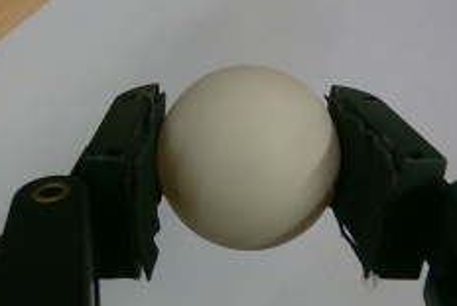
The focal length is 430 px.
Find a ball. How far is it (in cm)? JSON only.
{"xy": [247, 160], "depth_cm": 8.5}
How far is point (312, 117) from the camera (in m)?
0.092
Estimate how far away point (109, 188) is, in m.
0.076
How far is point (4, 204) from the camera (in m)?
0.283
